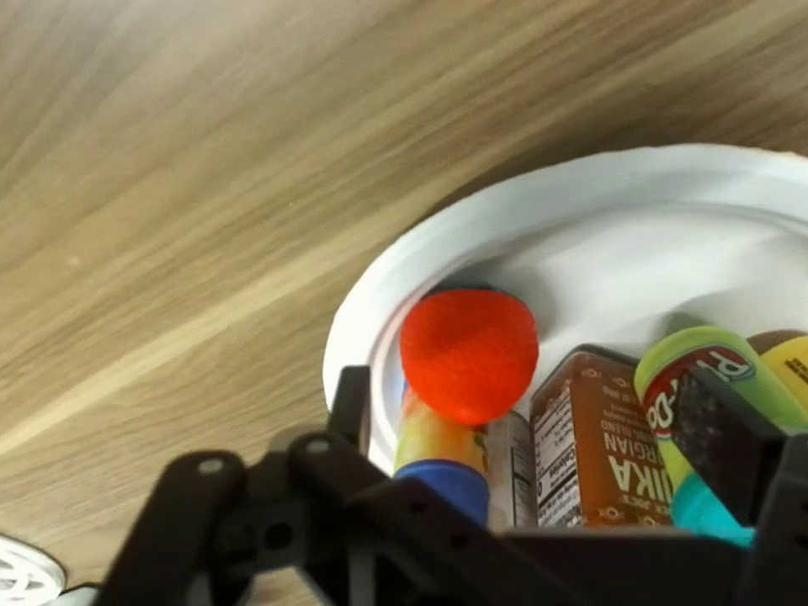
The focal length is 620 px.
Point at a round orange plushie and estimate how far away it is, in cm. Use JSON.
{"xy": [469, 335], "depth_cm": 18.8}
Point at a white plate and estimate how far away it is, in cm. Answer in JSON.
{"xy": [645, 238], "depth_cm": 19.1}
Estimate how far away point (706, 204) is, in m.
0.17
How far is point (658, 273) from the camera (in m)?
0.20
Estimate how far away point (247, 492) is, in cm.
10.9
